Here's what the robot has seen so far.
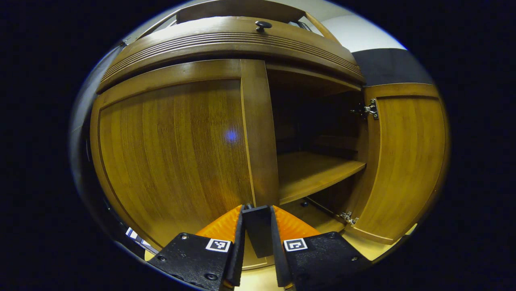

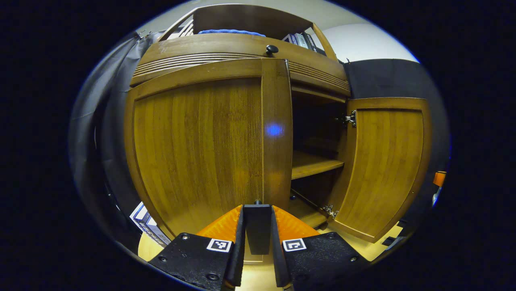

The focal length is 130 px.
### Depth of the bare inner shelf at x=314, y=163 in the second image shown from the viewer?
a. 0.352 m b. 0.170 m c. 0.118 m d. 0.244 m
a. 0.352 m

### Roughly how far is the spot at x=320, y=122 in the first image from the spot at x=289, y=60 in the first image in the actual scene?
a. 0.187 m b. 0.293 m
b. 0.293 m

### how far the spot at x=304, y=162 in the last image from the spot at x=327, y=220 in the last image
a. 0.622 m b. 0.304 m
b. 0.304 m

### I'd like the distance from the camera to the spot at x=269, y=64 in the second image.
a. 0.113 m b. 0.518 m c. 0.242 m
a. 0.113 m

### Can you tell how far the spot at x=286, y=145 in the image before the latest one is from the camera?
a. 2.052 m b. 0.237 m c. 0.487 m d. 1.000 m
c. 0.487 m

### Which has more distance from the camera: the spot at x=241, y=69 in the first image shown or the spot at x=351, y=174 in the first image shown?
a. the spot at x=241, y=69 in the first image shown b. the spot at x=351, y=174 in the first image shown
b. the spot at x=351, y=174 in the first image shown

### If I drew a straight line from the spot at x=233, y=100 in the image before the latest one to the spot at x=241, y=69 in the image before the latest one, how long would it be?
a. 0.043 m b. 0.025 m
a. 0.043 m

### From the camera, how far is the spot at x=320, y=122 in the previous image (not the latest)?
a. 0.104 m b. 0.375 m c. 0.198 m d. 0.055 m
b. 0.375 m

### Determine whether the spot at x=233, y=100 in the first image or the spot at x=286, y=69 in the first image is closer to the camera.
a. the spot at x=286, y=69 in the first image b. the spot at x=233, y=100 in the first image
b. the spot at x=233, y=100 in the first image

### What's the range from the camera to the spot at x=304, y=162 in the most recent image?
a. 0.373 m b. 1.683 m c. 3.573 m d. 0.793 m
a. 0.373 m

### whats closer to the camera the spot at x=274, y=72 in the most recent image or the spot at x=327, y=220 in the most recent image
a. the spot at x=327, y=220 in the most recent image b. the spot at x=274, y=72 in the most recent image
b. the spot at x=274, y=72 in the most recent image

